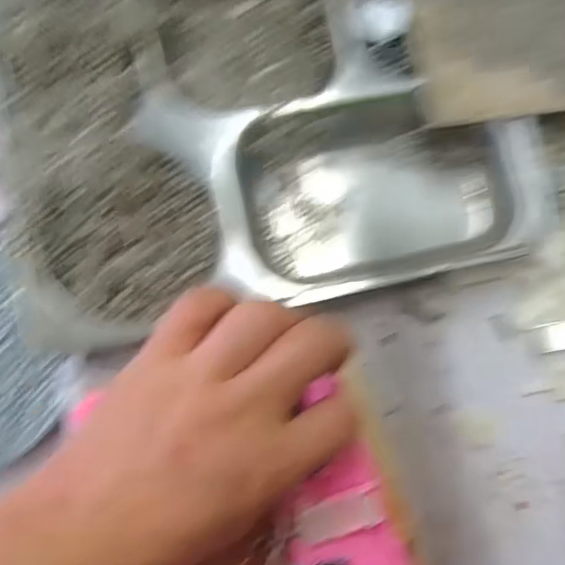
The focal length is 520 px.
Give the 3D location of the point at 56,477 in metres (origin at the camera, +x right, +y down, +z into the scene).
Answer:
(-0.083, 0.074, 0.202)

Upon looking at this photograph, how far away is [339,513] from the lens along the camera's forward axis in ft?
0.857

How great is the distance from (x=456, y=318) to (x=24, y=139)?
0.256 m

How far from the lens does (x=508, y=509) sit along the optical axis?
28.7 centimetres

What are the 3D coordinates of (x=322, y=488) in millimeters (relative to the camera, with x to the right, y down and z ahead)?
(21, 109, 265)

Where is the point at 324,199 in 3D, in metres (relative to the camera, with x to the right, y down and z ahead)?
(0.027, -0.049, 0.323)

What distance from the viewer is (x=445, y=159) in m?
0.322

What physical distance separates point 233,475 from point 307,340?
5.6 cm

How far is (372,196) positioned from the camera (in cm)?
32.4

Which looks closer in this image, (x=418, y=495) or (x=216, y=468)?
(x=216, y=468)

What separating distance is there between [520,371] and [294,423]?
6.92 inches

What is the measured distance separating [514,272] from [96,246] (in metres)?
0.237

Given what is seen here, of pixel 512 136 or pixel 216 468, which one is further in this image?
pixel 512 136

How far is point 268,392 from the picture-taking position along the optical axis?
192 millimetres

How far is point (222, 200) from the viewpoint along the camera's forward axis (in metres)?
0.298

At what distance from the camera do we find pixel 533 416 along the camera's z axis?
0.297 m

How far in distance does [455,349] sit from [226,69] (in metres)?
0.212

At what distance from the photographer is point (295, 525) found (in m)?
0.259

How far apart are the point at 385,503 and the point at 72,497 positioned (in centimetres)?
14.8

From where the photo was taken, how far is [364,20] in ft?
1.021

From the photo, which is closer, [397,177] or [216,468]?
[216,468]
